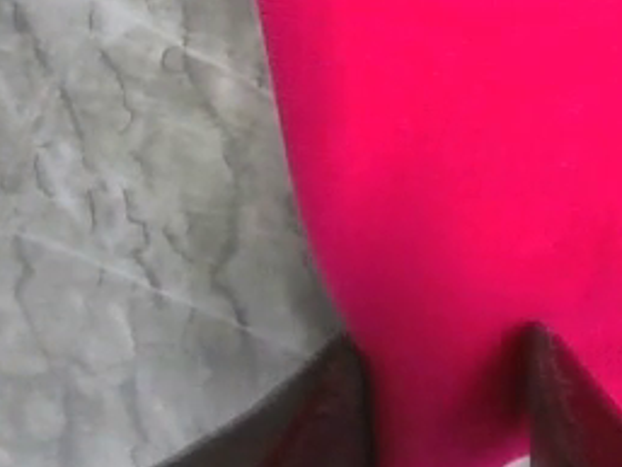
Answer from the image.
Prompt: How far off is the point at <252, 335> from whoever took this picture? Answer in a sentence.
Response: Looking through the camera, the point at <252, 335> is about 153 millimetres away.

Prompt: What's the distance to the point at <81, 59> from the camera position? Answer in a sentence.
Response: The point at <81, 59> lies at roughly 134 millimetres from the camera.

Prompt: Is it the point at <485, 393> or the point at <15, 81> that's closer to the camera? Answer in a sentence.
Response: Comparing the point at <485, 393> with the point at <15, 81>, the nearer to the camera is the point at <15, 81>.

Prompt: Please give distance of the point at <117, 410> from the point at <15, 81>. Answer in a sentence.
Response: The distance separating the point at <117, 410> and the point at <15, 81> is roughly 53 millimetres.

Prompt: depth from camera for the point at <112, 8>
Answer in a sentence.
Response: Relative to the camera, the point at <112, 8> sits at a depth of 132 millimetres.

Prompt: Camera distance of the point at <371, 243>? Answer in a sentence.
Response: Looking through the camera, the point at <371, 243> is about 144 millimetres away.

Prompt: Tell me how far into the scene the point at <117, 410> sits, measured from the camera. Answer in a sentence.
Response: The point at <117, 410> appears at a camera distance of 156 millimetres.

Prompt: Estimate, in the real 3D scene, the distance from the point at <485, 393> to the point at <81, 59>. Answer in a sentence.
Response: The point at <81, 59> lies at a distance from the point at <485, 393> of about 81 millimetres.

